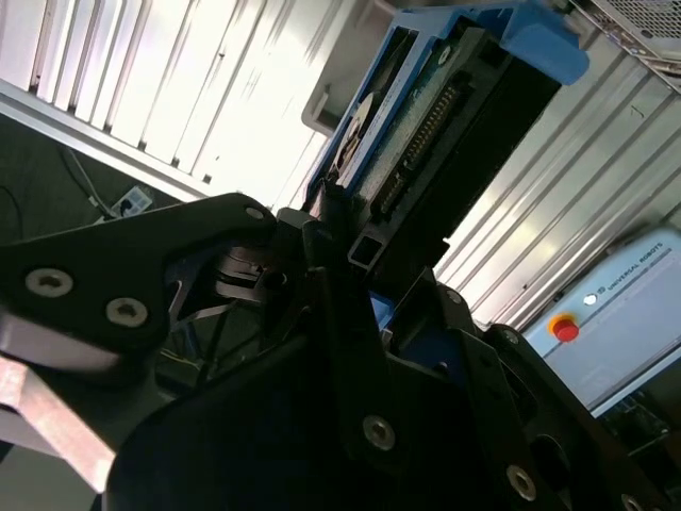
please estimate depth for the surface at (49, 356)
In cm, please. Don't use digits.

six centimetres

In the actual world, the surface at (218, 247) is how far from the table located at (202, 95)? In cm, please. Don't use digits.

forty-one centimetres

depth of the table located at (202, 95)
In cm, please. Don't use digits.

forty-five centimetres

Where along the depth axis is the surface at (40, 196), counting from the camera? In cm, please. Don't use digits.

one hundred forty centimetres

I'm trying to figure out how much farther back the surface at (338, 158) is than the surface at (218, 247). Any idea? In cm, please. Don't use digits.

ten centimetres

